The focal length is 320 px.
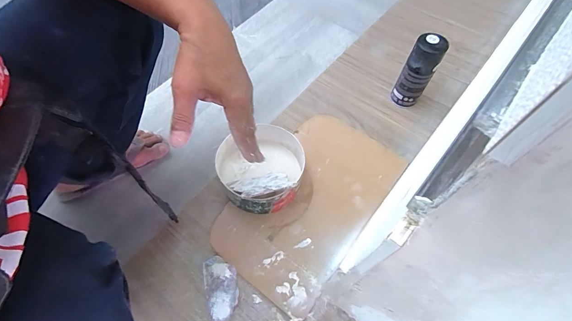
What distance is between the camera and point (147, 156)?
66.8 centimetres

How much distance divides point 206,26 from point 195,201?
16.36 inches

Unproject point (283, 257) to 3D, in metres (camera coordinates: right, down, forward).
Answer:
(-0.006, 0.186, 0.597)

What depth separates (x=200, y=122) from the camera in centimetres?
76.8

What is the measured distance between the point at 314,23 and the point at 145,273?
79.4 cm

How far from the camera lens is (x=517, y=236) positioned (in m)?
0.18

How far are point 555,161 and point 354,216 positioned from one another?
0.51 m

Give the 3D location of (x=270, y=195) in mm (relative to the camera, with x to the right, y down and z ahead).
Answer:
(-30, 65, 579)

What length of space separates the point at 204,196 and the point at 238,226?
101 mm

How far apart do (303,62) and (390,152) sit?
0.34 metres

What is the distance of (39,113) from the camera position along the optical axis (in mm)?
285

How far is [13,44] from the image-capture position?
0.34m

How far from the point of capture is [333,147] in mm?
726

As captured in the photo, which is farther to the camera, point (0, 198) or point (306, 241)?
point (306, 241)

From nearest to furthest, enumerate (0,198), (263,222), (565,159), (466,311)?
(565,159) → (0,198) → (466,311) → (263,222)

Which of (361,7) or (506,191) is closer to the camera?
(506,191)

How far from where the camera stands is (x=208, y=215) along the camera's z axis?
2.093ft

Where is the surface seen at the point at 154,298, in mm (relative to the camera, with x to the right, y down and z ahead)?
(-238, 251, 547)

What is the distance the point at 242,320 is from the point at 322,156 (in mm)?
367

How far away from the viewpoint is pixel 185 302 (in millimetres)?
549

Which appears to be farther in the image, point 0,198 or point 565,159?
point 0,198

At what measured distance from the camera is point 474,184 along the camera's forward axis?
0.17 meters

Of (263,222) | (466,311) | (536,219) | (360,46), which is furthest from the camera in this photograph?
(360,46)
